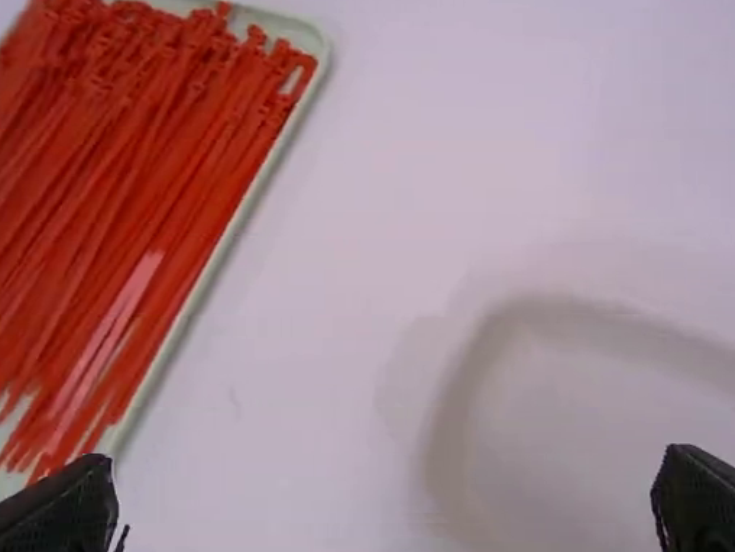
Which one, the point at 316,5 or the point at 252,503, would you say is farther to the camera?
the point at 316,5

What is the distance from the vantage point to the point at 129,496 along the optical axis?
1.028 feet

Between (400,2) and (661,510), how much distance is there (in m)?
0.392

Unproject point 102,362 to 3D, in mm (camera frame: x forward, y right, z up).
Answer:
(336, -155, -51)

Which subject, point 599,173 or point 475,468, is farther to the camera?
point 599,173

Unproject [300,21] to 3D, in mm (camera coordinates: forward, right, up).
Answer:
(401, -47, 180)

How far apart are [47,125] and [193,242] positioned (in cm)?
15.2

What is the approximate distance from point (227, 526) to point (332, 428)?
2.90 inches

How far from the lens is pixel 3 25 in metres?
0.464

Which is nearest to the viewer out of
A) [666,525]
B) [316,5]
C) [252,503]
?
[666,525]

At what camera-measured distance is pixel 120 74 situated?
0.413 metres

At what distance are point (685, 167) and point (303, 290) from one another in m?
0.235

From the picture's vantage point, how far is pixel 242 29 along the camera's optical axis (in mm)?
415

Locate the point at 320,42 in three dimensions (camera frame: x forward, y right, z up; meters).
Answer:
(0.395, -0.033, 0.162)

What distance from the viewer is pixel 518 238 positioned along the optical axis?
326 mm

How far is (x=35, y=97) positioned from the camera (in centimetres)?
41.5

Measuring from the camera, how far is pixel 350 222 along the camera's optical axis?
1.143 ft

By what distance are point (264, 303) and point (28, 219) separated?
176mm

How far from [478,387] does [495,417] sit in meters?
0.018

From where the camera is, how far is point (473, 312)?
315mm

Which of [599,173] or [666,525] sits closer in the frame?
[666,525]

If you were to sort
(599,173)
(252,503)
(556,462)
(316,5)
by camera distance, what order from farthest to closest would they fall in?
1. (316,5)
2. (599,173)
3. (252,503)
4. (556,462)

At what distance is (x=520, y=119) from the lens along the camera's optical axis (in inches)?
13.91
